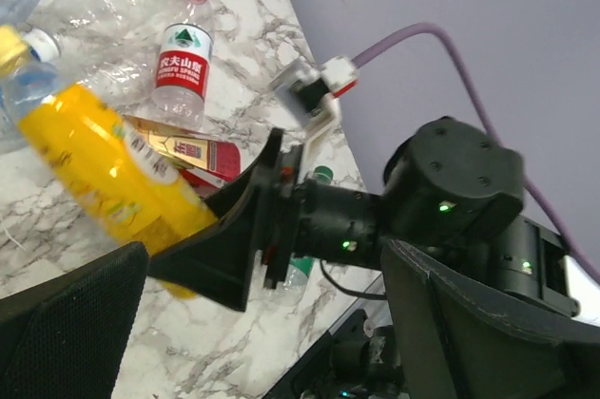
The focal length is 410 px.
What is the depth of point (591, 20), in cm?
54.6
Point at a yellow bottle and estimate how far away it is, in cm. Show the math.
Pixel: (129, 188)
Edges: (54, 172), (114, 112)
Apparent size = √((114 − 54)² + (172 − 112)²) = 85 px
True size ≈ 5.4 cm
Depth = focal length × true size / apparent size = 410 × 5.4 / 85 = 26.0 cm
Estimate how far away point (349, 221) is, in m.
0.284
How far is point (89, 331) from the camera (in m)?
0.104
